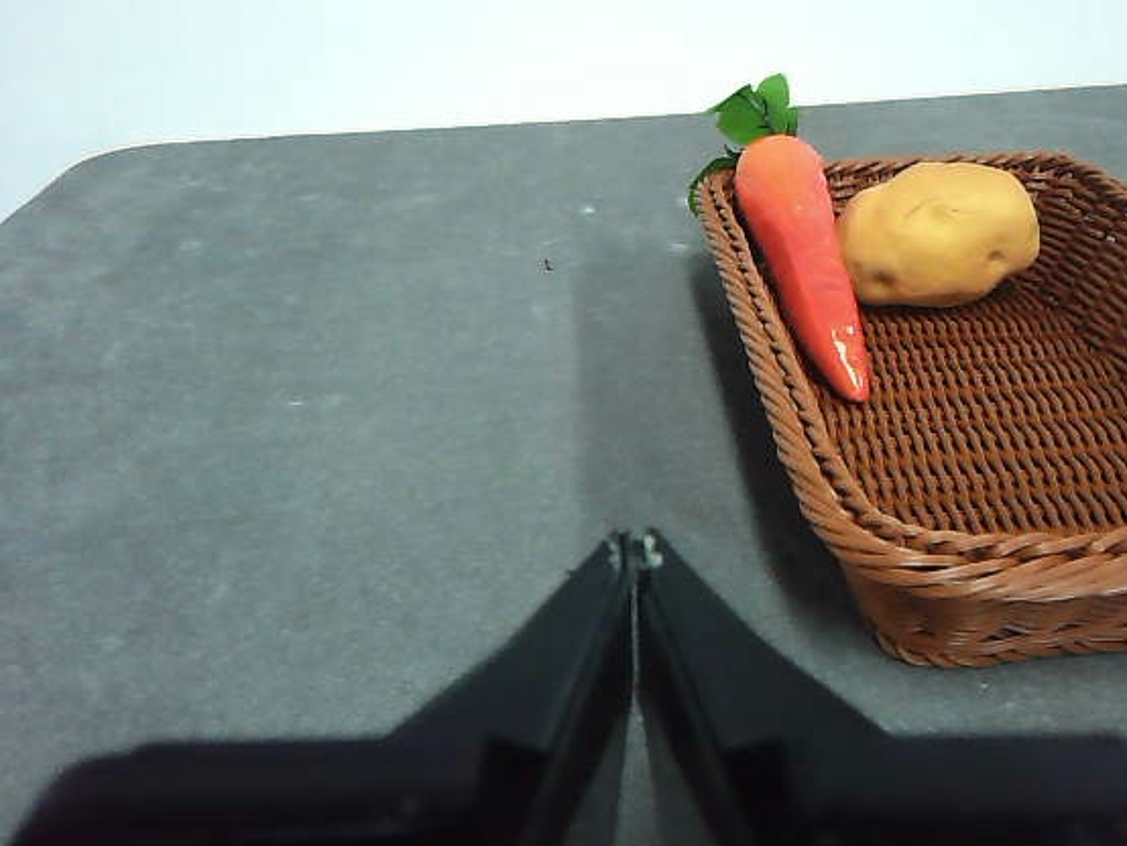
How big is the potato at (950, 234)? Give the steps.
Actual span ~ 8.5 cm
Opposite edges: (841, 234), (1038, 234)
Span in pixels = 1038 - 841 = 197 px
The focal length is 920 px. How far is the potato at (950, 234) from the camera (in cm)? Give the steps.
Distance = focal length * actual span / span in pixels = 920 * 8.5 / 197 = 39.7 cm
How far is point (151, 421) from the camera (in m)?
0.382
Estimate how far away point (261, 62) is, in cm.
68.6
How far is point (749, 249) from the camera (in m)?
0.376
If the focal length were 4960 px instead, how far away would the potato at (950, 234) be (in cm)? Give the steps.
Distance = focal length * actual span / span in pixels = 4960 * 8.5 / 197 = 214.0 cm
